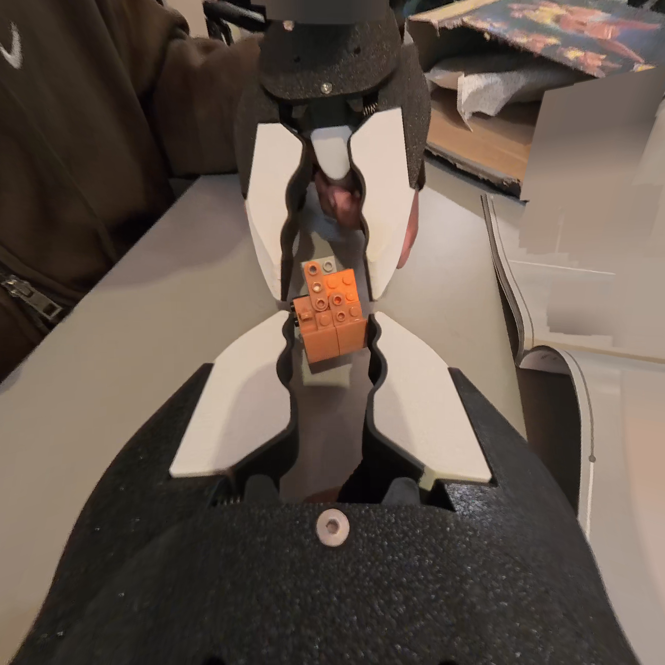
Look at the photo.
The cardboard box @ (486, 144) and point (107, 328) sit about 42.8 cm from each other.
Point (66, 323) and point (464, 307) sit about 29.7 cm from each other.
Point (620, 19) and point (428, 2) sit about 155.1 cm from each other.
Point (44, 553) and point (1, 330) sit about 12.8 cm from each other.
Seen from the camera, the cardboard box @ (486, 144) lies at a depth of 33.0 cm.
The estimated depth of point (107, 328) from the camera is 20.1 cm.
